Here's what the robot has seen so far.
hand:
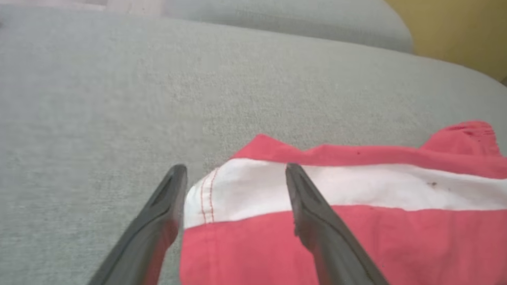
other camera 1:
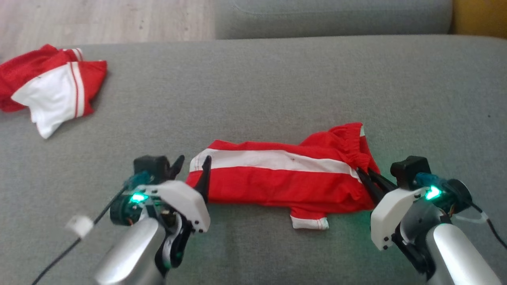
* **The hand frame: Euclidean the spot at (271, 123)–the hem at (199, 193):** 9.9 centimetres
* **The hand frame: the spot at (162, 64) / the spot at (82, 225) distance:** 15.9 centimetres
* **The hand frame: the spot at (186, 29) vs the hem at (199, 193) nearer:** the hem at (199, 193)
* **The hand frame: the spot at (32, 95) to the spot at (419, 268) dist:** 28.0 centimetres
